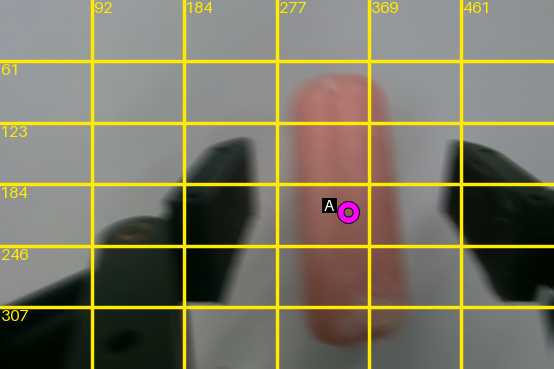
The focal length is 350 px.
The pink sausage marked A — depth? about 9.8 cm
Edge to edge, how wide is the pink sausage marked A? about 2.8 cm
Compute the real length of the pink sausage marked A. about 7.6 cm
